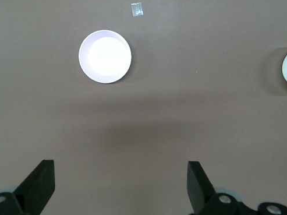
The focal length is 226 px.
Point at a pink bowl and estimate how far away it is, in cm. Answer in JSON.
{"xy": [104, 56], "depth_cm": 54.8}
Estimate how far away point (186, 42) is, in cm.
54.0
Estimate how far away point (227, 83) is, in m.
0.549
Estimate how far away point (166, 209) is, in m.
0.596
